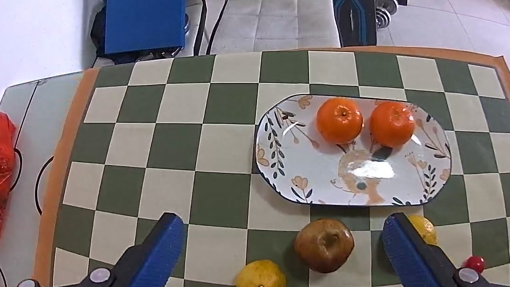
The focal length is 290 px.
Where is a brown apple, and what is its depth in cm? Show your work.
Location: (322, 244)
Opposite edges: (305, 263), (344, 224)
Span in the image = √((344 - 305)² + (263 - 224)²) = 55 px
Real span ≈ 6.1 cm
Distance from the camera = focal length × real span / span in the image = 290 × 6.1 / 55 = 32.2 cm
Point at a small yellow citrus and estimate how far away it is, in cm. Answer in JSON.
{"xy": [260, 282], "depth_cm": 28.2}
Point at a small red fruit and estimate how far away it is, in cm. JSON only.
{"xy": [472, 261], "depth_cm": 31.0}
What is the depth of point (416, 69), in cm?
47.0
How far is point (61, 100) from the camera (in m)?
0.46
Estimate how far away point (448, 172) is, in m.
0.36
